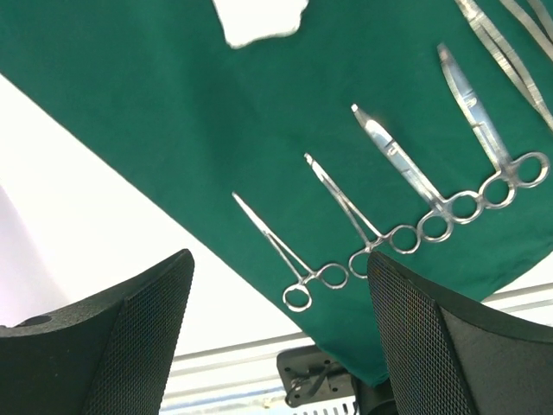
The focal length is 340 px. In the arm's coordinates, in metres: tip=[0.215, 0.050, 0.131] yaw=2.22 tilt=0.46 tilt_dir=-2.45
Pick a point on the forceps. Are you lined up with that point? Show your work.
Forceps: at (289, 251)
Where the gripper would land: (284, 174)
Error right in the picture ≈ 0.005 m
Error up in the picture ≈ -0.068 m
Picture right, in the arm's axes = (cos(yaw), sin(yaw)) = (cos(2.22), sin(2.22)) = (-0.605, 0.797)
Picture up, in the arm's axes = (-sin(yaw), cos(yaw)) = (-0.797, -0.605)
Move = error right × picture right + error up × picture up = 0.005 × (-0.605, 0.797) + (-0.068) × (-0.797, -0.605) = (0.051, 0.045) m
New position = tip + move = (0.215, 0.050) + (0.051, 0.045) = (0.266, 0.095) m
Length of the move = √(0.051² + 0.045²) = 0.068 m
Lined up (within 0.02 m)? 0.068 ≥ 0.02, so no
